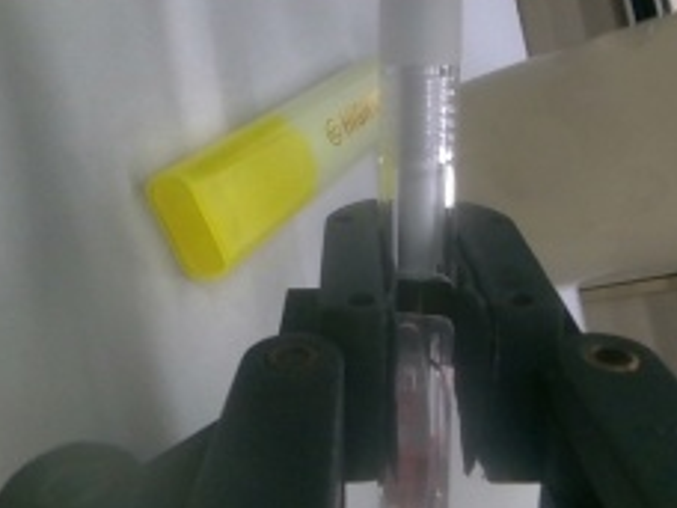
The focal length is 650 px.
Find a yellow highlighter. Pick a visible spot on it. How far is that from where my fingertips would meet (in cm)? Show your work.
Where the fingertips would meet: at (409, 253), depth ≈ 11.2 cm
Yellow highlighter: at (227, 194), depth ≈ 13.1 cm
Ahead = object depth − fingertip depth = 13.1 − 11.2 = 1.9 cm
Right of the fingertips ≈ -3.5 cm
Down from the fingertips ≈ -1.1 cm
Distance = √(ahead² + right² + down²) = √(1.9² + (-3.5)² + (-1.1)²) = 4.1 cm
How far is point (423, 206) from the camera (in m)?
0.09
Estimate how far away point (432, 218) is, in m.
0.09
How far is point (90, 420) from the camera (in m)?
0.11
